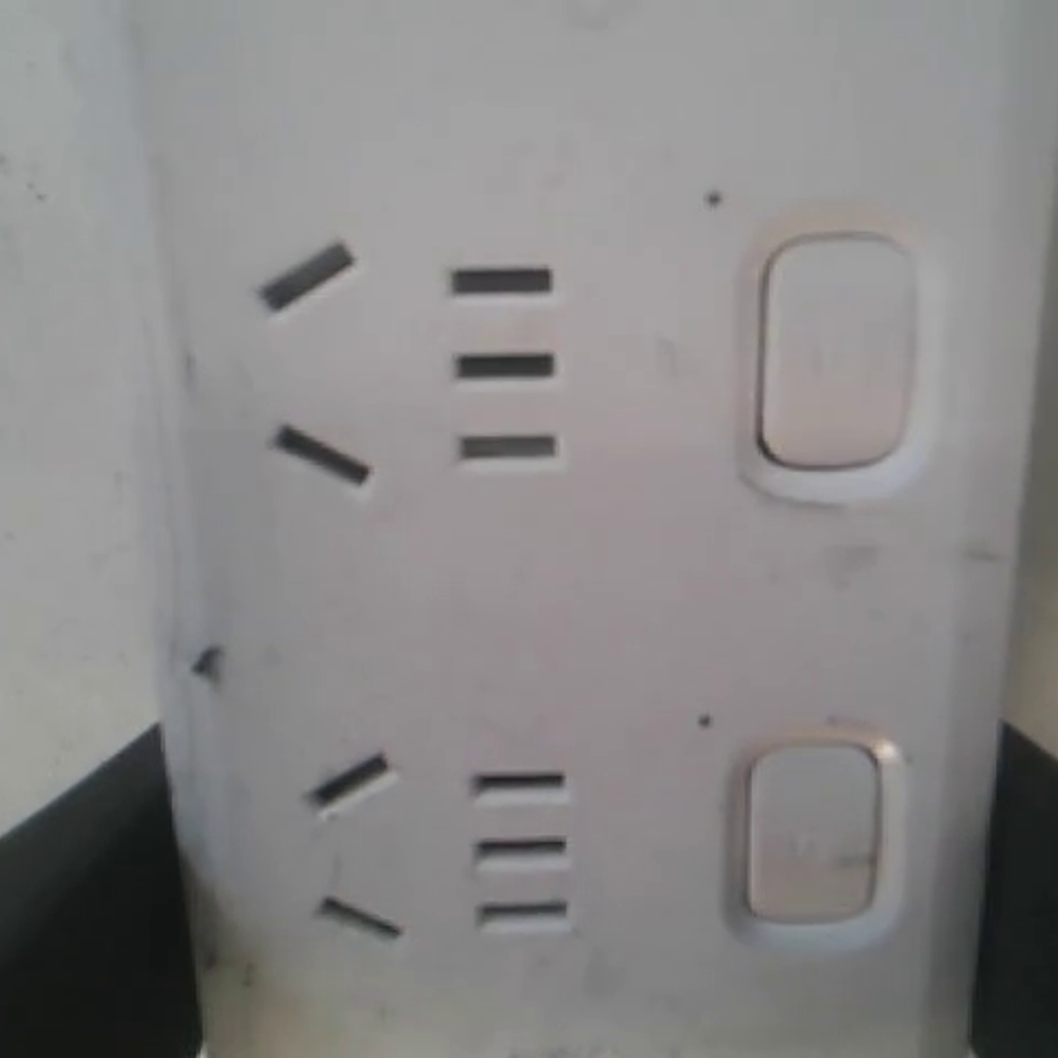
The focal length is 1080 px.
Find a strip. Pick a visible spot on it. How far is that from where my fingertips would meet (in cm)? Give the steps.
Where the fingertips would meet: at (584, 769), depth ≈ 12.0 cm
Strip: at (596, 576), depth ≈ 8.2 cm
Ahead = object depth − fingertip depth = 8.2 − 12.0 = -3.8 cm
Right of the fingertips ≈ 0.0 cm
Down from the fingertips ≈ -2.5 cm
Distance = √(ahead² + right² + down²) = √((-3.8)² + 0.0² + (-2.5)²) = 4.5 cm
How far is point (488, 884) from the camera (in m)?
0.090
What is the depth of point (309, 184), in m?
0.074
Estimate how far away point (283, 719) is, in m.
0.086
